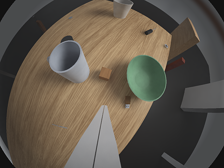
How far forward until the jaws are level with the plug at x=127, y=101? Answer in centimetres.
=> Roughly 9.7 centimetres
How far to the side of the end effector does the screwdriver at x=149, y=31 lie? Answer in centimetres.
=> Right by 16.4 centimetres
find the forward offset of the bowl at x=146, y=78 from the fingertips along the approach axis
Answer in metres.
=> Roughly 0.154 metres
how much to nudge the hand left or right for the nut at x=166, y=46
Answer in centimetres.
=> Right by 25.7 centimetres
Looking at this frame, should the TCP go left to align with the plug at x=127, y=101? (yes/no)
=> No
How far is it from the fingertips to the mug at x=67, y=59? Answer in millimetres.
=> Roughly 167 millimetres
